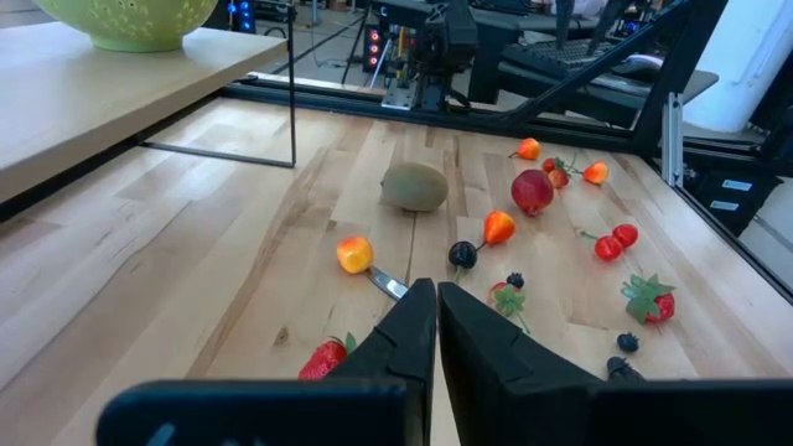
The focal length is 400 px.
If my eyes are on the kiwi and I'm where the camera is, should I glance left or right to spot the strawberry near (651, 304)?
right
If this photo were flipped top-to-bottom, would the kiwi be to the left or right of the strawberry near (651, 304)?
left
